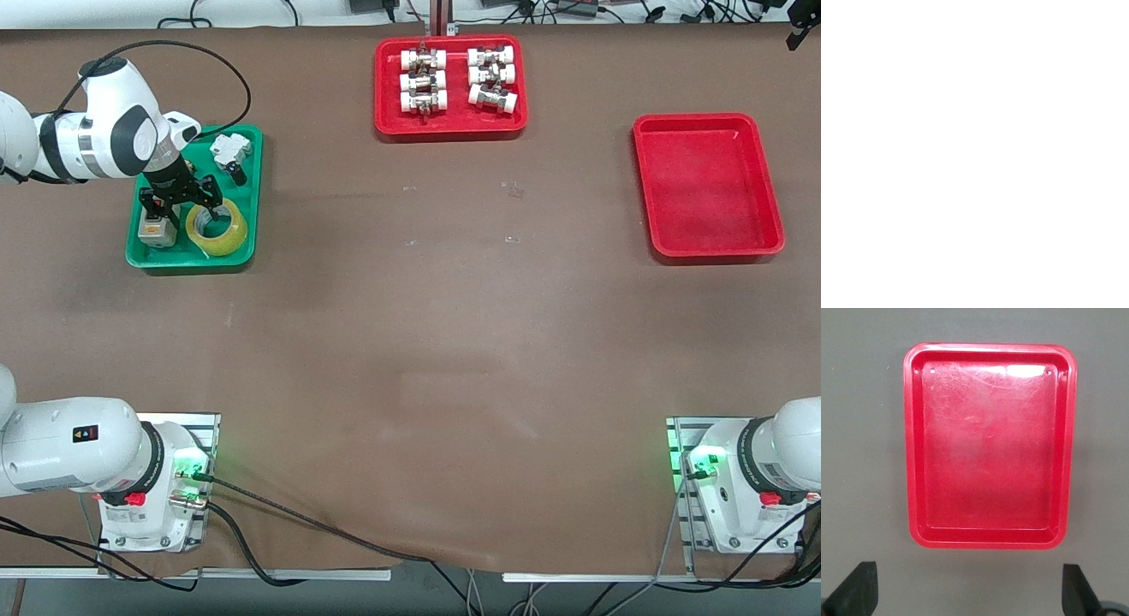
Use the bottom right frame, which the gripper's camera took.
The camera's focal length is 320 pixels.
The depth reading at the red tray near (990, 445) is 52.5 cm.
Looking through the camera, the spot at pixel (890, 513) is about 56.3 cm away.
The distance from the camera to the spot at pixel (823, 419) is 53.3 cm.
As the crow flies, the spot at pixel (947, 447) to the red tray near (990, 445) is 7.2 cm.
